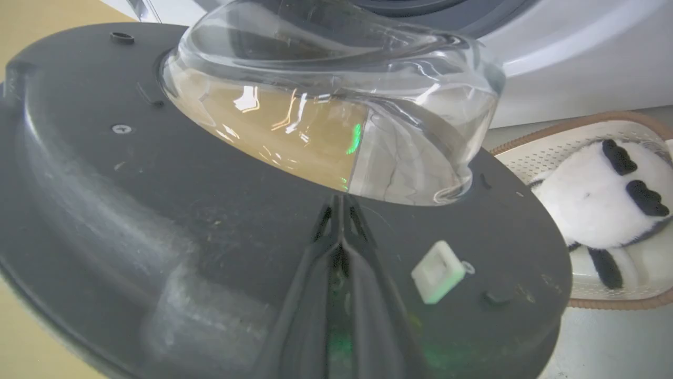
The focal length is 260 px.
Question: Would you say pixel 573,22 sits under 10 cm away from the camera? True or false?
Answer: false

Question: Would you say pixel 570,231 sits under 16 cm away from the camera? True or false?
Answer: false

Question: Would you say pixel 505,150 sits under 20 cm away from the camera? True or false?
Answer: false

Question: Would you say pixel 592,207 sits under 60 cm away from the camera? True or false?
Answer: true

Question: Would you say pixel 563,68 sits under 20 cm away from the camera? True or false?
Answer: false

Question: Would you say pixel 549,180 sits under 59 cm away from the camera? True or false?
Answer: true

